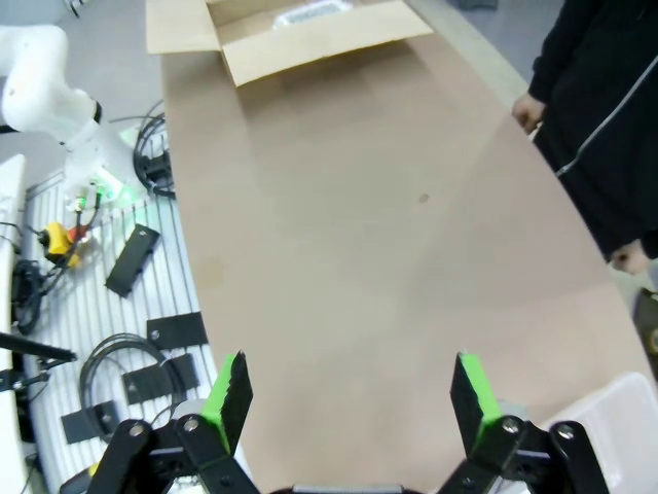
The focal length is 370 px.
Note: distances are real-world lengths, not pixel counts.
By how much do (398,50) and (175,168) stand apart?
0.485 m

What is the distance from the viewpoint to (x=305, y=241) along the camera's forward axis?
52.3 cm

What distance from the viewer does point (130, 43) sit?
7.231 ft

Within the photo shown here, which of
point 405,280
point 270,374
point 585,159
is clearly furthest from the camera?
point 585,159

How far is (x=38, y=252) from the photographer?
0.704m

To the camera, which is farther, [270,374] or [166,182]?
[166,182]

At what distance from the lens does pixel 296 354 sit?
466mm

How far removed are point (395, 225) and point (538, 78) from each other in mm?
486

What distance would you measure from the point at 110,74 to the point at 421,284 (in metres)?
2.622

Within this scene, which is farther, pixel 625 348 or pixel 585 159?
pixel 585 159

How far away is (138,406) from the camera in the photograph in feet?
1.880

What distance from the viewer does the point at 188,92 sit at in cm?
66.1

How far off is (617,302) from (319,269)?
46.6cm

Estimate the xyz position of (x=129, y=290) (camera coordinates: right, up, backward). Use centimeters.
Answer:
(-38.7, -6.8, -65.4)

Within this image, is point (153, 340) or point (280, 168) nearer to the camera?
point (280, 168)

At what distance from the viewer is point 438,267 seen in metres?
0.495

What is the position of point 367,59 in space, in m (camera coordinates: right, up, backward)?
(0.076, 0.382, -0.657)

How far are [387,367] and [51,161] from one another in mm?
2230

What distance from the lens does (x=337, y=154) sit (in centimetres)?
57.4

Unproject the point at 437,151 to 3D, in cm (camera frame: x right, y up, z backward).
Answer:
(17.4, 16.6, -56.5)

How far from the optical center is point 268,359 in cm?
46.5

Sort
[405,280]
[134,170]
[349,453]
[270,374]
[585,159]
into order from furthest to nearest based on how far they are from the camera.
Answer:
1. [134,170]
2. [585,159]
3. [405,280]
4. [270,374]
5. [349,453]

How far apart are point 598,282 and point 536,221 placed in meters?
0.141
